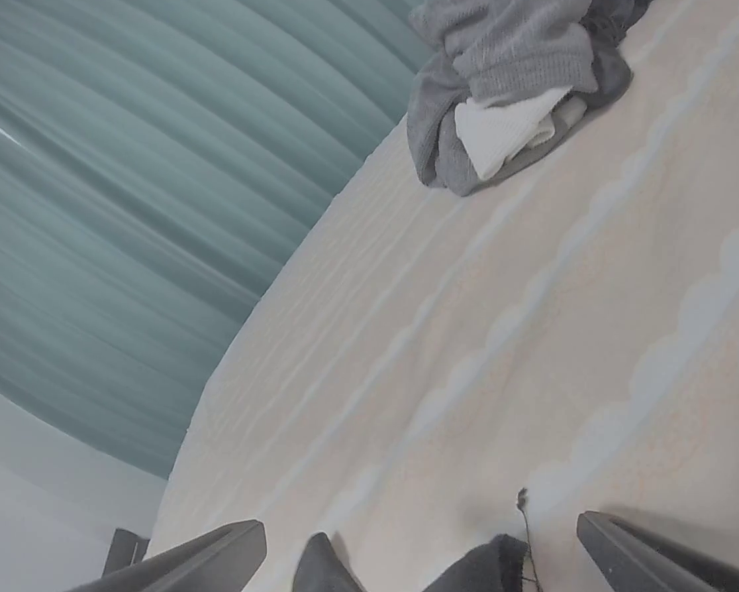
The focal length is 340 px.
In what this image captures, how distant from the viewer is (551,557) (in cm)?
8.1

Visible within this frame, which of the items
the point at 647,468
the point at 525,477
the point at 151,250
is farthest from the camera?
the point at 151,250

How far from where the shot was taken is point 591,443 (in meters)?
0.095

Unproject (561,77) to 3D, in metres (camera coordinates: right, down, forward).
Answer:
(0.117, -0.145, 0.184)

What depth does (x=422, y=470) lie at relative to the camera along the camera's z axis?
153mm

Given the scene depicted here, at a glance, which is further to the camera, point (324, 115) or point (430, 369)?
point (324, 115)

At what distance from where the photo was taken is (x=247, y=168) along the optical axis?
4.614 ft

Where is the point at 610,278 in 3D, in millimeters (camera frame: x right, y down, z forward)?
(102, -11, 126)

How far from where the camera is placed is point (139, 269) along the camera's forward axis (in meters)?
1.507

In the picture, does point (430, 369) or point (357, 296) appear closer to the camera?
point (430, 369)

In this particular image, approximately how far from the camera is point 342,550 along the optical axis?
161 millimetres

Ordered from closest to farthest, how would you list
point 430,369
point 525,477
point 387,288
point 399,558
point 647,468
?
point 647,468, point 525,477, point 399,558, point 430,369, point 387,288

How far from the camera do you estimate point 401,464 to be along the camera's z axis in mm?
167

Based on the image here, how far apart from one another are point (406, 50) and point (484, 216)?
1.408 m

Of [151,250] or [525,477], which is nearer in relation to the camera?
[525,477]

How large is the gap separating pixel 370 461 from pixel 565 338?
132 mm

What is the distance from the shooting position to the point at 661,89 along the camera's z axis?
0.523 feet

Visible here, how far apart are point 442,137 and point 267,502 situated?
0.376 m

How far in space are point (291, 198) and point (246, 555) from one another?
1.516 metres

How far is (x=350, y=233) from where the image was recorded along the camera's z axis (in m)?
0.603

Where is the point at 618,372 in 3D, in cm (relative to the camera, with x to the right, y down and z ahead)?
(8.9, 2.5, 10.1)

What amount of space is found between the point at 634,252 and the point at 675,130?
0.290 ft

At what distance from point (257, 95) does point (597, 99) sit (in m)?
1.424
